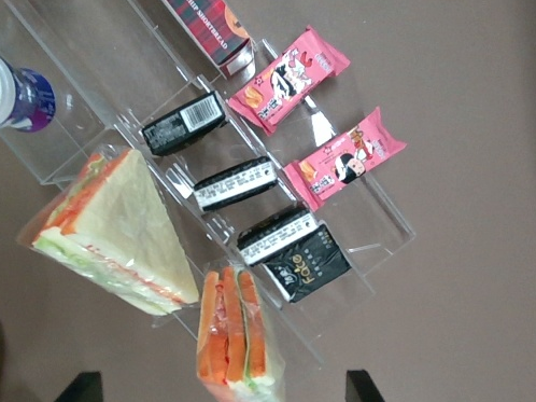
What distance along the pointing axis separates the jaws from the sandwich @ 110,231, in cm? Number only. 12.4
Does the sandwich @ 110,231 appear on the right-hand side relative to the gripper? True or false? False
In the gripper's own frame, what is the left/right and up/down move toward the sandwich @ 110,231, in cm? left: 8.6; up: 3.8
